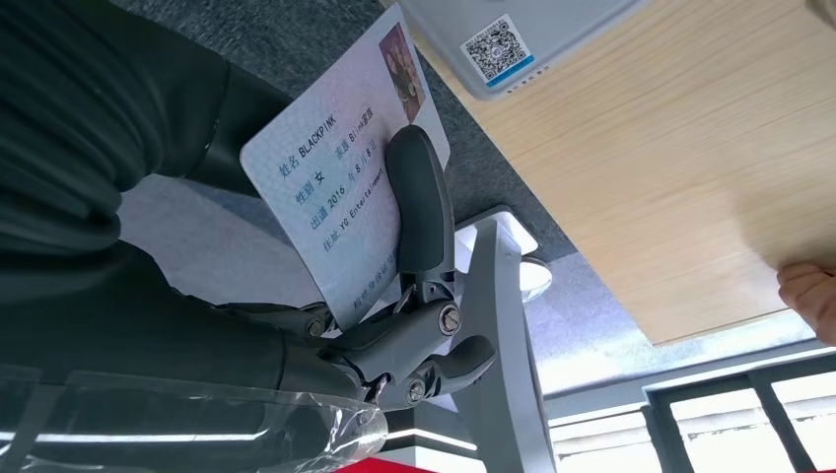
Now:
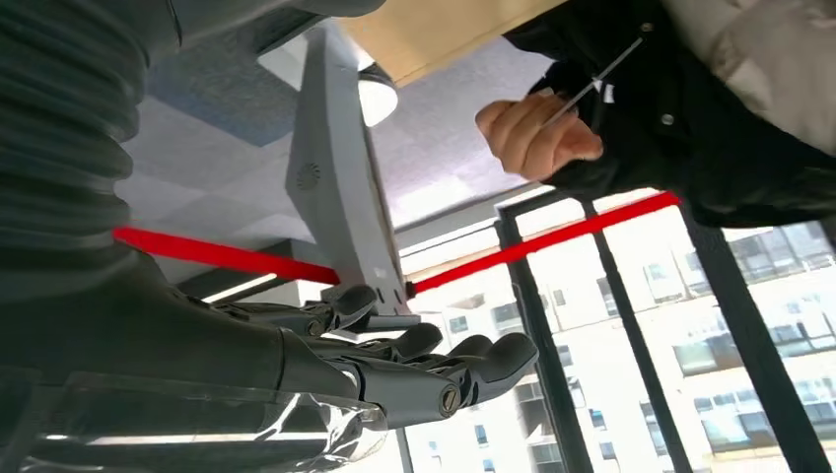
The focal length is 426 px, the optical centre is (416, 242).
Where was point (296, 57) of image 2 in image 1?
[467, 245]
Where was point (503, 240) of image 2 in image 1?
[653, 428]
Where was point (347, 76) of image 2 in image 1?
[511, 262]
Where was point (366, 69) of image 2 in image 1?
[528, 253]
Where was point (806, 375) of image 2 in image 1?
out of view
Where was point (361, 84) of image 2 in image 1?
[522, 266]
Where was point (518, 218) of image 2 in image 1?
[672, 405]
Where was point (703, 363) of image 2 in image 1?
out of view
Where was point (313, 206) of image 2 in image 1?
[474, 404]
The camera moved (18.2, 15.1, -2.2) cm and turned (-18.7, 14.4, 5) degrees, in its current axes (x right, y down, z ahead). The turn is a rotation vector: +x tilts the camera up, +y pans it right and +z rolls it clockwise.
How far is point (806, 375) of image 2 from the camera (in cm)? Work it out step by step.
Match in image 1: out of view, so can't triangulate
Depth ≈ 249.6 cm
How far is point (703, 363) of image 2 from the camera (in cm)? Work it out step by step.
Match in image 1: out of view, so can't triangulate
Depth ≈ 276.8 cm
